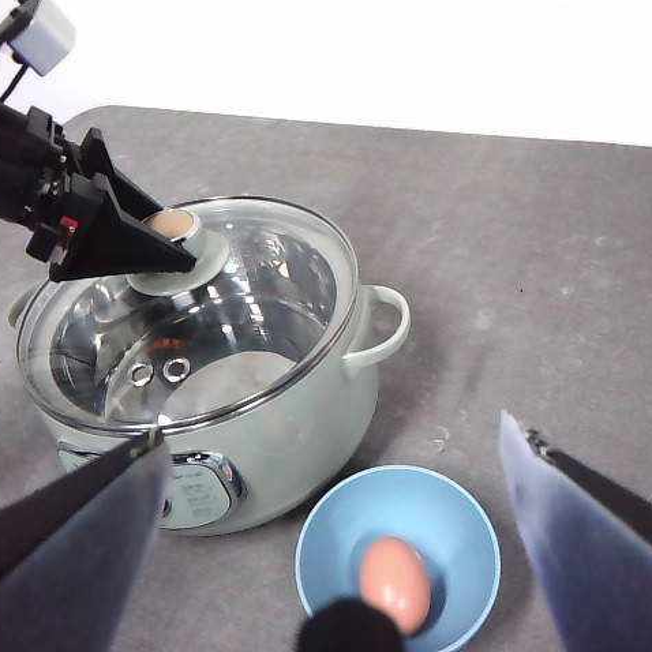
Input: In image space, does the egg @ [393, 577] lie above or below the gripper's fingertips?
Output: In the image, the egg @ [393, 577] is below the gripper's fingertips.
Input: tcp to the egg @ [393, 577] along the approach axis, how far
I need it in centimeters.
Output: Roughly 17.3 centimeters.
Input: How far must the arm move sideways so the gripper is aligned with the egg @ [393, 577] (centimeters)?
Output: It's 3.3 centimeters to the right.
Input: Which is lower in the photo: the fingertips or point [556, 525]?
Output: Point [556, 525] is lower in the photo.
